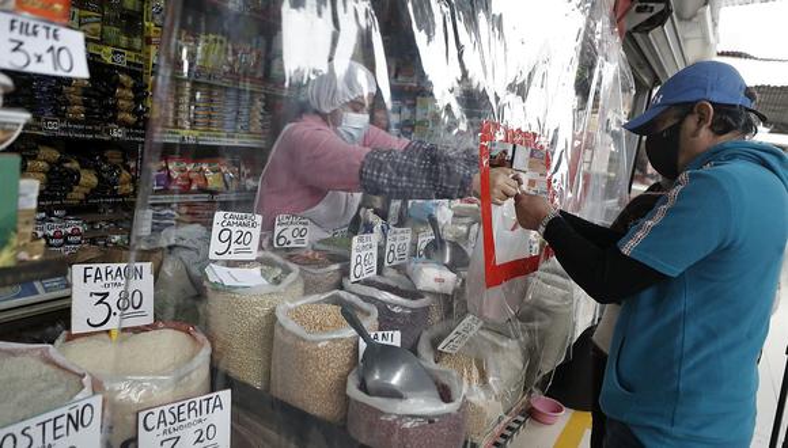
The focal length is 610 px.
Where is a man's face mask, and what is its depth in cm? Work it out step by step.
Location: (665, 150)
Opposite edges: (662, 174), (669, 126)
Size in the image = sqrt((669 - 662)^2 + (174 - 126)^2) = 49 px
True size ≈ 11.3 cm
Distance from the camera = focal length * true size / size in the image = 610 * 11.3 / 49 = 140.7 cm
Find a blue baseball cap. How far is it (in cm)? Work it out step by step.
Location: (696, 91)
Opposite edges: (624, 125), (743, 79)
Size in the image = sqrt((743 - 624)^2 + (125 - 79)^2) = 128 px
True size ≈ 27.5 cm
Distance from the camera = focal length * true size / size in the image = 610 * 27.5 / 128 = 131.1 cm
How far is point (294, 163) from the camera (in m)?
1.019
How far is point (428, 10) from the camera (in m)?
1.147
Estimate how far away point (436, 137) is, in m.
1.237
